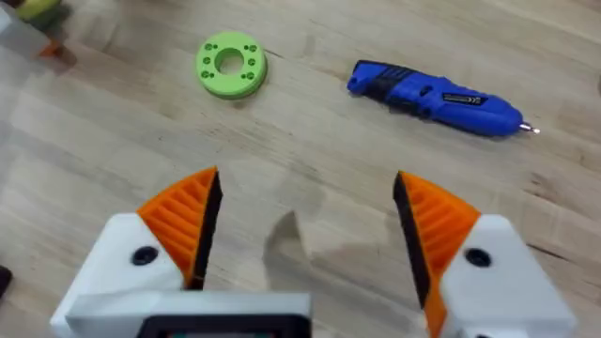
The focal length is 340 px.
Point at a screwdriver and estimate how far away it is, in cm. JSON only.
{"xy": [418, 93], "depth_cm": 39.9}
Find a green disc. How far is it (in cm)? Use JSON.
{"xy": [230, 43], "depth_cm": 44.1}
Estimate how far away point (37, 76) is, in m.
0.460
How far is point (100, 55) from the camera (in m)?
0.464
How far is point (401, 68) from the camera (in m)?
0.416
